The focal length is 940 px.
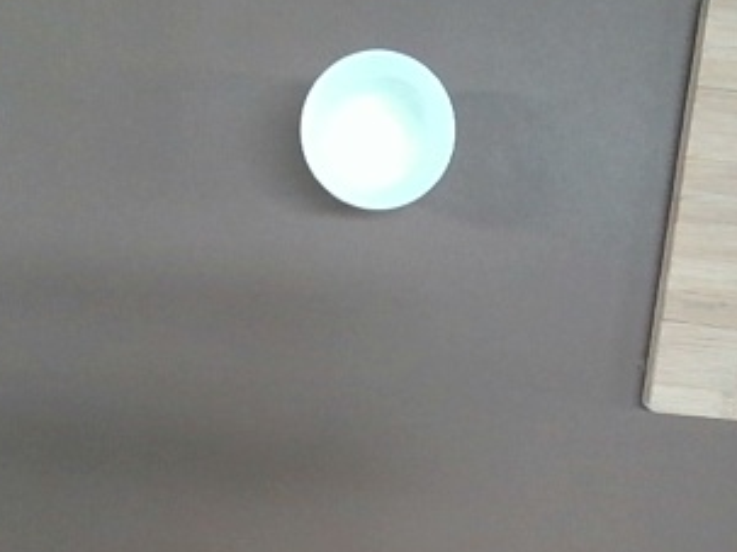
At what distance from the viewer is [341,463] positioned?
0.574 metres

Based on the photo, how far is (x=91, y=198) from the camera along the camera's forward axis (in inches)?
22.27

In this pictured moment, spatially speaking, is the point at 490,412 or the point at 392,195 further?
the point at 490,412

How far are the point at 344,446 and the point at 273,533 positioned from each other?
7.3 cm

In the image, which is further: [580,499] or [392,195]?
[580,499]

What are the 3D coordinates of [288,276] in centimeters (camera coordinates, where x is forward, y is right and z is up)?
(56.5, -4.7, -0.1)

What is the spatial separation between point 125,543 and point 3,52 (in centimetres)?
30.0

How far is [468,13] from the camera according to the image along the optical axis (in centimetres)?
54.8

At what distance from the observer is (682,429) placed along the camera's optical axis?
563 mm

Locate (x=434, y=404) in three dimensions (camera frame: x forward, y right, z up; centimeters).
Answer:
(56.8, 4.0, -7.9)

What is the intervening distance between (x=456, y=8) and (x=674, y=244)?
0.182 m

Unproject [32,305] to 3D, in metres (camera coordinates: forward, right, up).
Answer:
(0.573, -0.201, -0.018)

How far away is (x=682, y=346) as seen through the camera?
55.0 cm

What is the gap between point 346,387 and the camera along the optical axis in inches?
22.43

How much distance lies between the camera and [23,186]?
56.6 centimetres

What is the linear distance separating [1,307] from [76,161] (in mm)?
100

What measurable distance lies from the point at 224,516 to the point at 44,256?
0.191 meters

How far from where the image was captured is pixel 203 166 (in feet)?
1.843

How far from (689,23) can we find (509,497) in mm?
294

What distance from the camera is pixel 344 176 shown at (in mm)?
539
